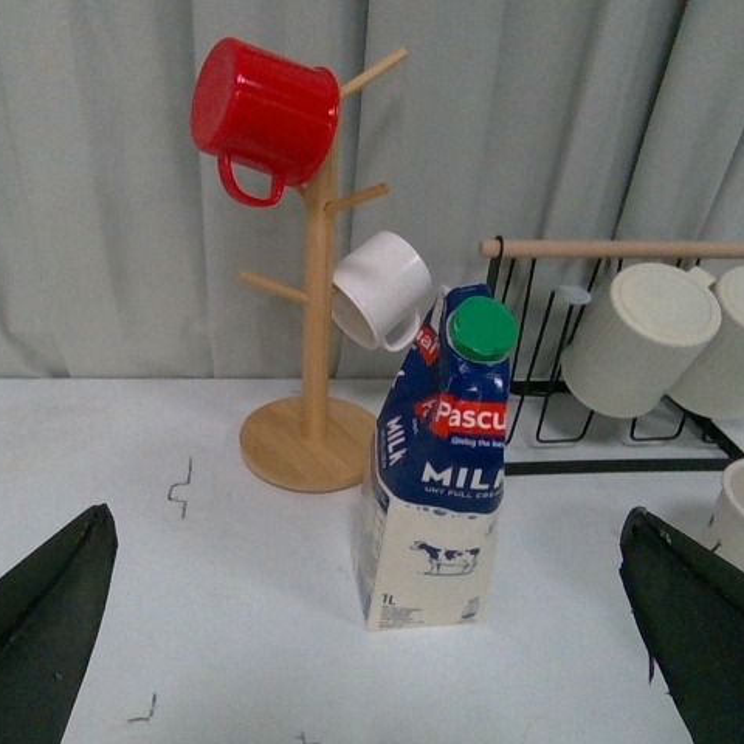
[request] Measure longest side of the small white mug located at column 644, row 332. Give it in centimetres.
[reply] 11.9 centimetres
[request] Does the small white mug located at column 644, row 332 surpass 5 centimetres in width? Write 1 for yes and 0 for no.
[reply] 1
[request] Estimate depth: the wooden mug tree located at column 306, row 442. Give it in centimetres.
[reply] 52.1 centimetres
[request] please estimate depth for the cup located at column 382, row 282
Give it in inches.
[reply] 18.3 inches
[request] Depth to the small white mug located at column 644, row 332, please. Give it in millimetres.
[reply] 414 millimetres
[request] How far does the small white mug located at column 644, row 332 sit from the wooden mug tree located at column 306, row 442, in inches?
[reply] 10.4 inches
